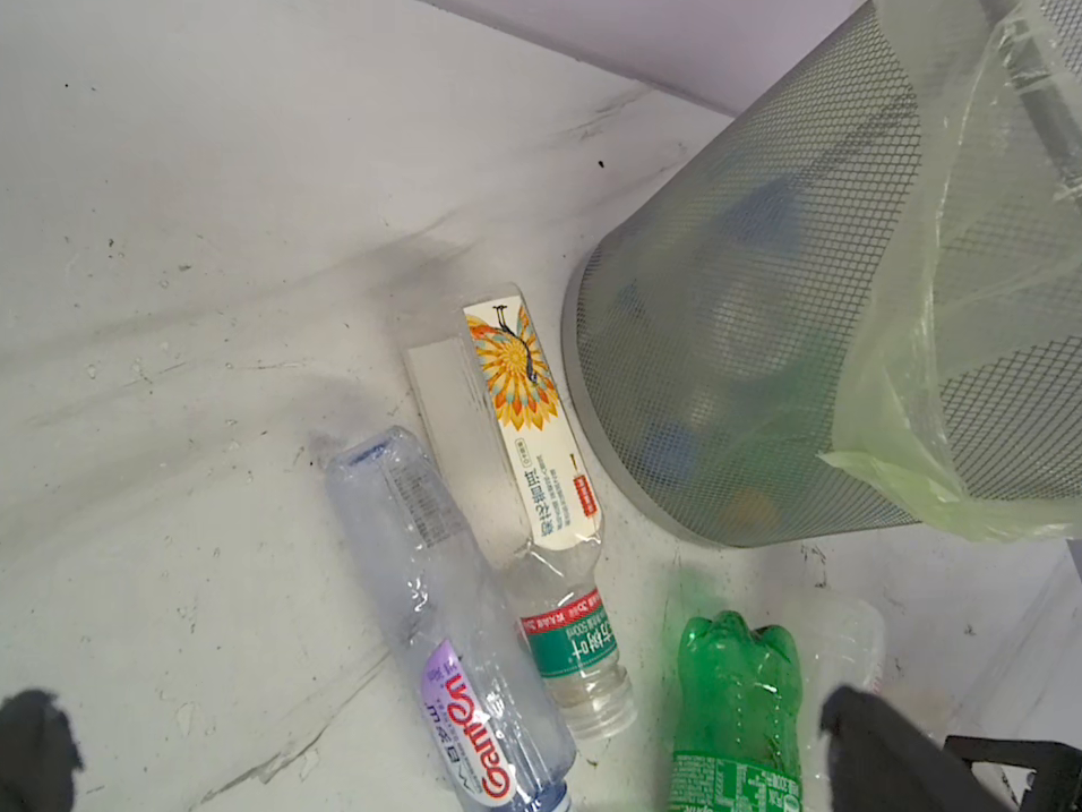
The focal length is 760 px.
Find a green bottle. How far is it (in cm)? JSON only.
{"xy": [735, 754], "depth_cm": 36.9}
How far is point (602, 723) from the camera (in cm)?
34.9
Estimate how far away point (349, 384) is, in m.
0.40
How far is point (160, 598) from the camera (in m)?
0.32
